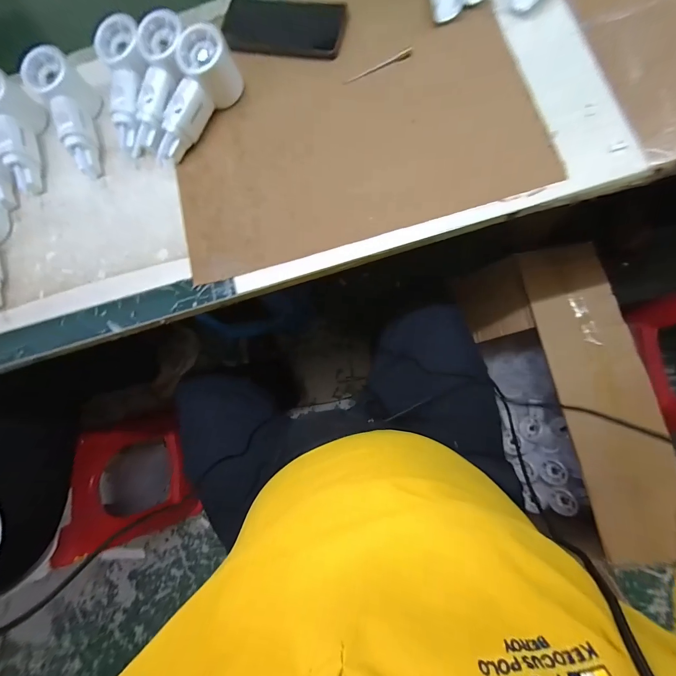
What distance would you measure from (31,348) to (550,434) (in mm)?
986

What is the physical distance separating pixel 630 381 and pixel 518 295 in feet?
0.782

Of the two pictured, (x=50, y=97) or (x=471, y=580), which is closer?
(x=471, y=580)

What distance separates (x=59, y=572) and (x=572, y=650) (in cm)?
163.0

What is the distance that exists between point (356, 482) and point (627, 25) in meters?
0.600

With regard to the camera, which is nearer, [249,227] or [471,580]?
[471,580]

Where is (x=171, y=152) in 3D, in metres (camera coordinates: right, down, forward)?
(-0.214, -0.239, 0.392)

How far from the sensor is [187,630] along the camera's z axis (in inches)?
7.84

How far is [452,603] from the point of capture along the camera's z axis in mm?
174

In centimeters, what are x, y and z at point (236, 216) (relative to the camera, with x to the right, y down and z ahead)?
(-12.9, -15.3, 38.6)

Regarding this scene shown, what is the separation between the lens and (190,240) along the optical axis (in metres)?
0.386

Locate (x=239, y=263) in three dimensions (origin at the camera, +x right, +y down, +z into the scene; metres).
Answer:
(-0.121, -0.091, 0.376)

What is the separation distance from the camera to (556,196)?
0.334 metres

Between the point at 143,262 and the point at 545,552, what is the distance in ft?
1.658

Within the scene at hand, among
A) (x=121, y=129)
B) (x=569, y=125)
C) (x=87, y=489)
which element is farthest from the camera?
(x=87, y=489)

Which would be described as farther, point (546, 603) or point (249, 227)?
point (249, 227)

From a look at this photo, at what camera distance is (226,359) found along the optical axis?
0.978m

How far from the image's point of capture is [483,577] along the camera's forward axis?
0.599ft

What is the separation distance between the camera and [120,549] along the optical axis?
1085 mm

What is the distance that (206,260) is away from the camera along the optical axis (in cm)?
37.8

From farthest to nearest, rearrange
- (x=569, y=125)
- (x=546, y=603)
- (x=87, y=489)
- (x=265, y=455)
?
(x=87, y=489)
(x=265, y=455)
(x=569, y=125)
(x=546, y=603)

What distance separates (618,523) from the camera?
1.589 ft

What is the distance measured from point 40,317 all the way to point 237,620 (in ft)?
1.455
